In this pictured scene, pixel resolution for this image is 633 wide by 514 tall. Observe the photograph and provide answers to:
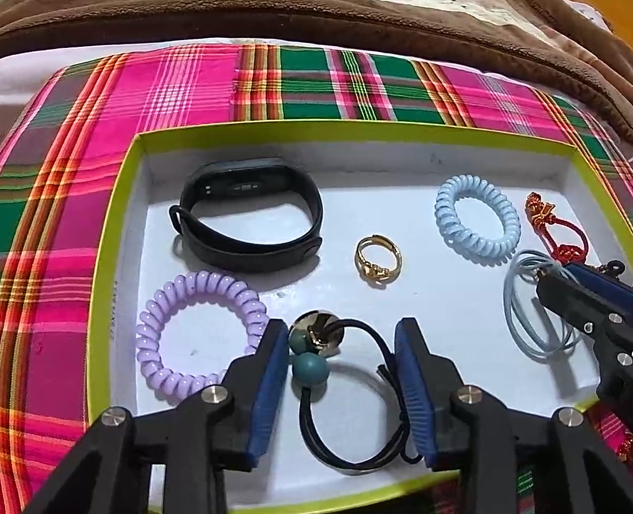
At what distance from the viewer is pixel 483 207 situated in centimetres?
18.2

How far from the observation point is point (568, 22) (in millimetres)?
664

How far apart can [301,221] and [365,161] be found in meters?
0.048

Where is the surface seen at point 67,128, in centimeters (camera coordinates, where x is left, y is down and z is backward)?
(16.7, -8.2, -17.5)

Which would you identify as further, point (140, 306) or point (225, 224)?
point (225, 224)

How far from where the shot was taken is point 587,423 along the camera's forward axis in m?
0.058

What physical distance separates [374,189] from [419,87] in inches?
4.97

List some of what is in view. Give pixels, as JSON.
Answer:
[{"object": "red knotted cord", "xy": [557, 235]}, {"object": "gold ring", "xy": [378, 258]}, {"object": "black fitness band", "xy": [247, 218]}, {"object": "purple spiral tie", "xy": [202, 331]}, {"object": "light blue spiral tie", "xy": [478, 221]}, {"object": "plaid cloth", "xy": [35, 246]}]

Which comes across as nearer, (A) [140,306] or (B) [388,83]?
(A) [140,306]

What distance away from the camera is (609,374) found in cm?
8.1

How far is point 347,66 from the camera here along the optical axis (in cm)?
23.8

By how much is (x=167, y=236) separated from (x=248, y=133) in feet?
0.198

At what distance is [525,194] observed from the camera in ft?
0.643

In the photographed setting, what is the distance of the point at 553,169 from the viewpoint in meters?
0.199

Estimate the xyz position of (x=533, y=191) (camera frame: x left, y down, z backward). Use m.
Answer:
(-0.147, -0.043, -0.199)

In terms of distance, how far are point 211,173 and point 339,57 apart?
0.549 feet

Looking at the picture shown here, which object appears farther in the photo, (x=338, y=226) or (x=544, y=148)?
(x=544, y=148)

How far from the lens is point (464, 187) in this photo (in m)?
0.180
